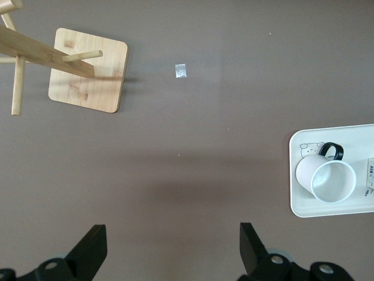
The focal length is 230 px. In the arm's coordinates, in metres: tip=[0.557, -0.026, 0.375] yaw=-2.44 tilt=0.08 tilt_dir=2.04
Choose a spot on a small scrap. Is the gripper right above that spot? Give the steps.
Small scrap: pixel (181, 71)
Spot straight below the gripper: (187, 143)
Offset right in the image ≈ -0.010 m
Offset up in the image ≈ 0.164 m
Image right, in the arm's axes = (cos(yaw), sin(yaw)) = (cos(-2.44), sin(-2.44)) = (-0.764, -0.645)
Image up, in the arm's axes = (-sin(yaw), cos(yaw)) = (0.645, -0.764)
Move = offset right · image right + offset up · image up = -0.010 · (-0.764, -0.645) + 0.164 · (0.645, -0.764) = (0.113, -0.119) m
Goal = tip + move = (0.557, -0.026) + (0.113, -0.119) = (0.670, -0.145) m
Length of the move = √(0.113² + (-0.119)²) = 0.164 m
Lined up (within 0.02 m)? 0.164 ≥ 0.02, so no
